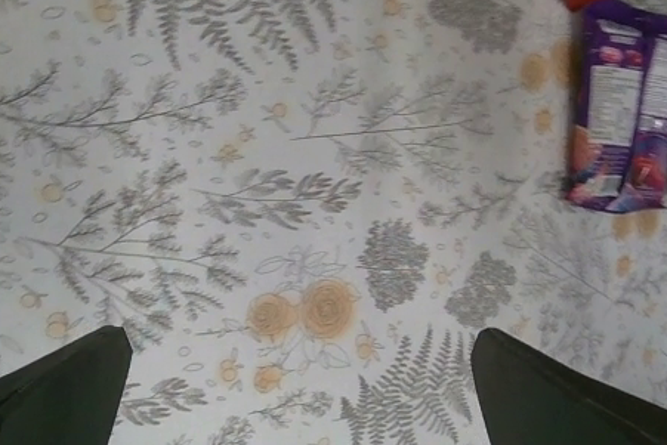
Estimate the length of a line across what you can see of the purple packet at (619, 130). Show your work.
True span ~ 16.2 cm
Edge pixels: (605, 210), (641, 10)
Span in pixels = sqrt((641 - 605)**2 + (210 - 10)**2) = 203 px
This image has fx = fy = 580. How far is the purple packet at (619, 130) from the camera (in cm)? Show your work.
Depth = focal length * true span / span in pixels = 580 * 16.2 / 203 = 46.3 cm
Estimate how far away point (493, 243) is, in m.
0.44
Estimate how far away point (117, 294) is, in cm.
30.5
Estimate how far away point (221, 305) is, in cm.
33.5
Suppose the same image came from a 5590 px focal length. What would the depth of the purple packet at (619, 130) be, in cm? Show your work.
Depth = focal length * true span / span in pixels = 5590 * 16.2 / 203 = 446.1 cm
